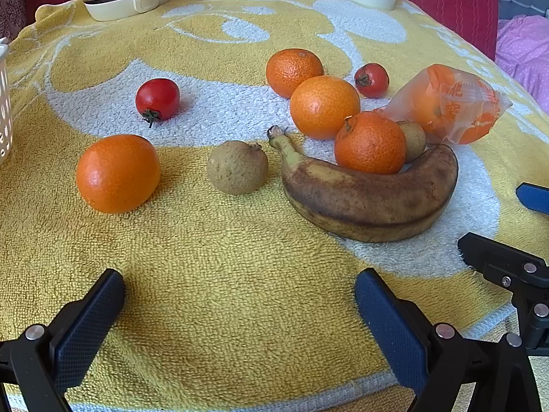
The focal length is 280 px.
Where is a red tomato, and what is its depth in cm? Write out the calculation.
Position in the image: (156, 99)
Endpoints: (137, 110), (179, 89)
Apparent span = sqrt((179 - 137)**2 + (110 - 89)**2) = 47 px
Actual span ~ 2.9 cm
Distance = focal length * actual span / apparent span = 280 * 2.9 / 47 = 17.3 cm
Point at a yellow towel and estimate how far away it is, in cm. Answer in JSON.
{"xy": [238, 313], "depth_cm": 10.2}
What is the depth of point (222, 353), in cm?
9.3
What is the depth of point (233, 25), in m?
0.266
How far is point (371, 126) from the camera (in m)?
0.123
